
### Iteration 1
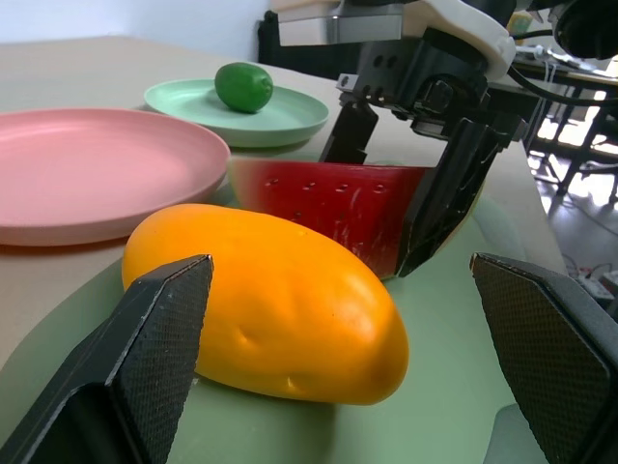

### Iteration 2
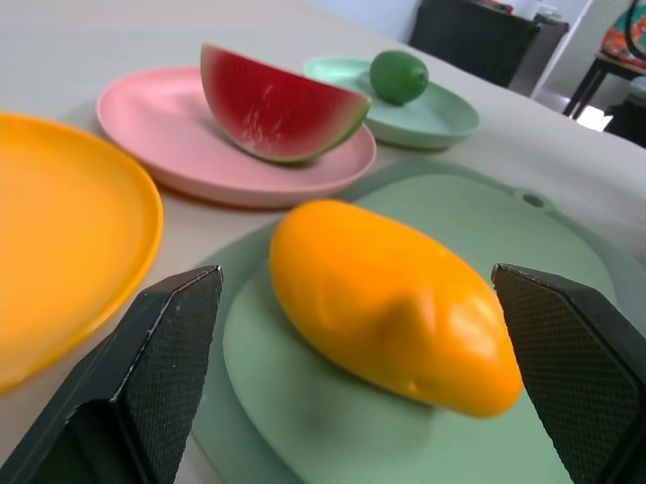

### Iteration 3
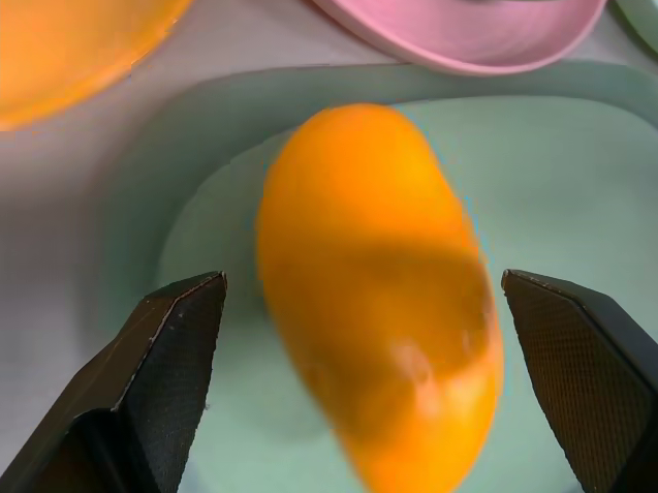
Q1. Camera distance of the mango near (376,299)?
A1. Its depth is about 9.0 centimeters.

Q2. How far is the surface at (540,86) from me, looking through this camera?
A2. Somewhere near 20.2 centimeters.

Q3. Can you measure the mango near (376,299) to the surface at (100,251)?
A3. I'd say 8.7 centimeters.

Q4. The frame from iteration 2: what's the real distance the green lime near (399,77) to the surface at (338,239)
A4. Close to 31.2 centimeters.

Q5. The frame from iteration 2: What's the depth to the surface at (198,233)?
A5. 21.3 centimeters or so.

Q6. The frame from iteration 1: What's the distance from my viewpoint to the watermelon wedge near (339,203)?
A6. Approximately 17.9 centimeters.

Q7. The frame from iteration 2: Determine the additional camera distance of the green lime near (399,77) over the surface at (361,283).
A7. The green lime near (399,77) is farther by 26.4 centimeters.

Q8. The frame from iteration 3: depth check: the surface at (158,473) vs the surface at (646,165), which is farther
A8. The surface at (646,165) sits farther back.

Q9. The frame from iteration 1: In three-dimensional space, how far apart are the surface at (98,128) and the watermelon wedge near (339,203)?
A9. It comes to 25.7 centimeters.

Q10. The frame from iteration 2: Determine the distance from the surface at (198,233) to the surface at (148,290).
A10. Best guess: 14.0 centimeters.

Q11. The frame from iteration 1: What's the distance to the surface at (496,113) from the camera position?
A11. The depth is 15.5 centimeters.

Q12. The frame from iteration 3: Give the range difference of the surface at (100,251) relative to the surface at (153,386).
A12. 5.9 centimeters more distance.

